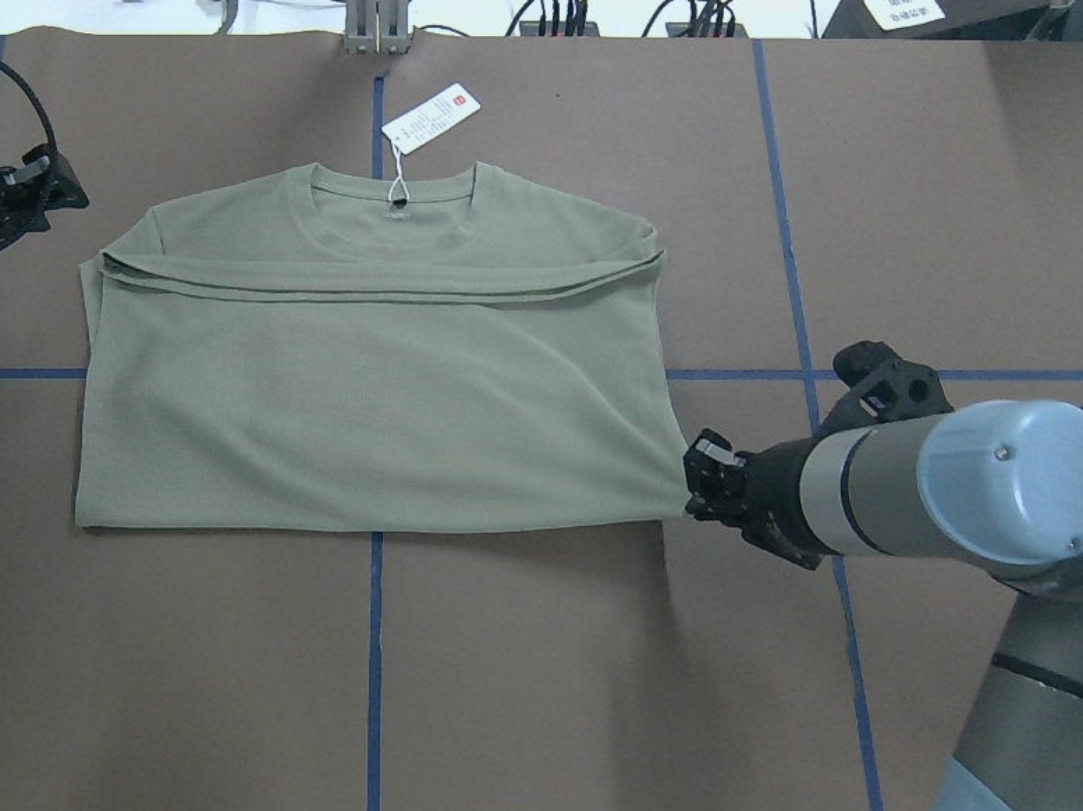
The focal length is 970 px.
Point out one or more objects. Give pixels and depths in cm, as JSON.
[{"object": "aluminium frame post", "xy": [376, 22], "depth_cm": 99.2}]
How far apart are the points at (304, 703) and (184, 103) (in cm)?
63.4
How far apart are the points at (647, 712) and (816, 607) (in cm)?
17.4
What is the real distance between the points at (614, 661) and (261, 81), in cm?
69.2
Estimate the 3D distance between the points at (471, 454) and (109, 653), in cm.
35.1
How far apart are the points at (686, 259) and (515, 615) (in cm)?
39.4
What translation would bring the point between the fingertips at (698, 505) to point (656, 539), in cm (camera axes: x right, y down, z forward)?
-1.5, 3.0, 7.2
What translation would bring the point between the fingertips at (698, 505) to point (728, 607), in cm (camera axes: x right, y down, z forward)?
4.0, 8.7, 4.7
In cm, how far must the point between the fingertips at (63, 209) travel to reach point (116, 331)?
11.6
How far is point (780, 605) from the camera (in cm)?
82.5
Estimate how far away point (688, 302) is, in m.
0.931
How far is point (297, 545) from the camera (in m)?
0.842
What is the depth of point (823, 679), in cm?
79.9
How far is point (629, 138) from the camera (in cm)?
99.4
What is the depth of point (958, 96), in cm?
102.4
